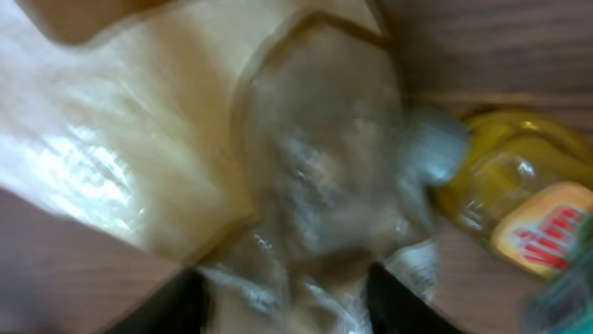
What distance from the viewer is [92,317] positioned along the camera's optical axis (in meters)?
0.352

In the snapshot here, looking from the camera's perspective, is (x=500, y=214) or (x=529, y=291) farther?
(x=529, y=291)

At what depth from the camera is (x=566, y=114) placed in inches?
5.18

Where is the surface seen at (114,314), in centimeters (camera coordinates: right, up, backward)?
(-20.1, -16.7, -33.3)

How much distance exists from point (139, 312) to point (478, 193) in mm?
123

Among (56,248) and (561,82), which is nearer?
(561,82)

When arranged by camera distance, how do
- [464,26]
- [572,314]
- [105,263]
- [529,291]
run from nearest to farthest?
[572,314] → [464,26] → [529,291] → [105,263]

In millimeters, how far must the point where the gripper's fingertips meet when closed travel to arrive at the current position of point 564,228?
103

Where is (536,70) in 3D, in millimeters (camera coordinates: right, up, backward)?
(103, 40, -126)

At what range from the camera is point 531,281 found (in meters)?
0.180

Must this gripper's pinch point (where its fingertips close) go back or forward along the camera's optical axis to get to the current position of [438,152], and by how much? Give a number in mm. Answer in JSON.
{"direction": "forward", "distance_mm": 19}

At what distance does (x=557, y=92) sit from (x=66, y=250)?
0.385 meters

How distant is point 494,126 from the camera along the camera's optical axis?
4.92 inches

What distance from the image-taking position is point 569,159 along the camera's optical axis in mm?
113

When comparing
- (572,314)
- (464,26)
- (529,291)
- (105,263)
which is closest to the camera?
(572,314)

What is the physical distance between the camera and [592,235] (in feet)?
0.358

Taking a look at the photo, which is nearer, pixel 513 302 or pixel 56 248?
pixel 513 302

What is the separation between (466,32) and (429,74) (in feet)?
0.070

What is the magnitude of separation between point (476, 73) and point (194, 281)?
0.456 feet

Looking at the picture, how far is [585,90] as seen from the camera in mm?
125

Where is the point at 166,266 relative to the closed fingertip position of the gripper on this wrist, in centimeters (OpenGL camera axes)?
(-11.1, -5.3, -16.6)

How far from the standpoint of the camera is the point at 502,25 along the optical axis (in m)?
0.121

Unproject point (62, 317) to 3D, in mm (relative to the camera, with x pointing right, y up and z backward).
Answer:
(-287, -189, -369)

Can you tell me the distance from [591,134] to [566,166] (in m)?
0.040

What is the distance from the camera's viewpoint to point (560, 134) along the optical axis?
0.391 ft

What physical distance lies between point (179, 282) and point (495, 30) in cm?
14.8

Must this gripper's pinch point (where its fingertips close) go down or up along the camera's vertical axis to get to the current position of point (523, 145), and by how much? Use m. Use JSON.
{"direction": "up", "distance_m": 0.043}
